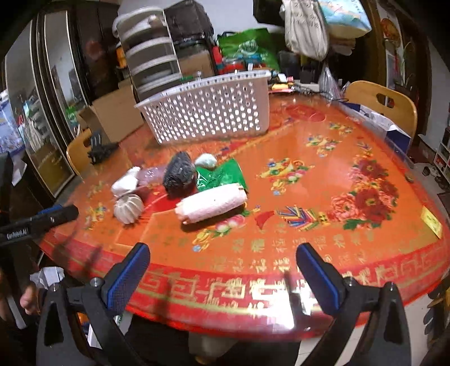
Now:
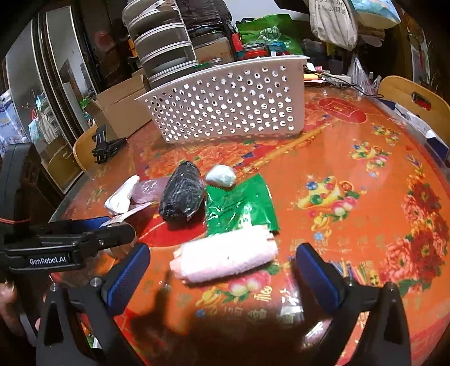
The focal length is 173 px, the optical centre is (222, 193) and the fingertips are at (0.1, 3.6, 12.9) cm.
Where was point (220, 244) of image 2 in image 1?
[210, 192]
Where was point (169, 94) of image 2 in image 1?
[164, 103]
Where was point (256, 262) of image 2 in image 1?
[233, 203]
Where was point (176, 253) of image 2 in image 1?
[178, 204]
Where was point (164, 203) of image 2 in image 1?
[168, 176]
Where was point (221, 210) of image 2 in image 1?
[207, 181]
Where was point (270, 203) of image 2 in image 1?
[241, 175]
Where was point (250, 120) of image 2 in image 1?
[226, 123]
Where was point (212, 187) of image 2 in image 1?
[200, 167]
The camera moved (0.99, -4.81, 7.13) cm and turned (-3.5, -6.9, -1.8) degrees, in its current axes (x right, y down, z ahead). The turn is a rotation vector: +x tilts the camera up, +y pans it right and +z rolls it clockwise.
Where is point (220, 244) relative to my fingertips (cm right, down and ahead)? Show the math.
Match in image 1: (210, 192)
Lens distortion: small
With the camera's turn undone = (210, 192) rotated by (3.5, 6.9, 1.8) degrees = (231, 181)
Shift in y = 181 - 244 = -63 px
Pixels from centre = 181 - 193 = -12 px
Depth = (focal length × move down - pixels from centre × move ahead) / shift = (173 × (-4.81) - (-12) × 7.13) / (-63) = (-832.13 - (-85.56)) / (-63) = -746.57 / (-63) = 11.9 cm
Right of the camera = (x - centre x) × depth / focal length = (220 - 222) × 11.9 / 173 = -0.1 cm
Down from the camera = (y - centre y) × depth / focal length = (244 - 193) × 11.9 / 173 = 3.5 cm
Offset = (right, down, depth) - fingertips = (-0.1, 3.5, 11.9) - (0.1, 3.6, 12.9) = (-0.2, -0.1, -1.0) cm
Between the fingers? yes
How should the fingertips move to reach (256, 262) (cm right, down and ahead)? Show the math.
Match in image 1: (233, 203)
Lens distortion: small
With the camera's turn undone = (233, 203) rotated by (3.5, 6.9, 1.8) degrees = (254, 193)
Shift in y = 193 - 262 = -69 px
Pixels from centre = 193 - 193 = 0 px
Depth = (focal length × move down - pixels from centre × move ahead) / shift = (173 × (-4.81) - 0 × 7.13) / (-69) = (-832.13 - 0) / (-69) = -832.13 / (-69) = 12.1 cm
Right of the camera ≈ 2.5 cm
Down from the camera ≈ 5.2 cm
Offset = (right, down, depth) - fingertips = (2.5, 5.2, 12.1) - (0.1, 3.6, 12.9) = (2.4, 1.6, -0.8) cm
Between the fingers? maybe
